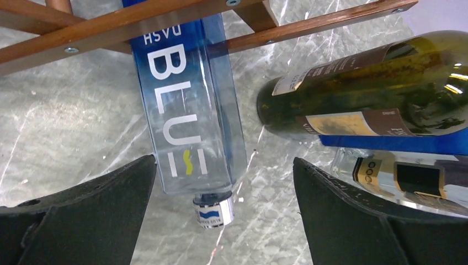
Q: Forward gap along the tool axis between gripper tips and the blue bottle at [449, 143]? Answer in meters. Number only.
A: 0.059
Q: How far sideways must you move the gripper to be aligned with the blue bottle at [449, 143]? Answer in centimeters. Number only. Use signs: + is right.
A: +21.6
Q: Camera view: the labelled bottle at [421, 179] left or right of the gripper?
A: right
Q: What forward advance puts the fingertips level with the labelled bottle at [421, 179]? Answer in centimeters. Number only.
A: 5.1
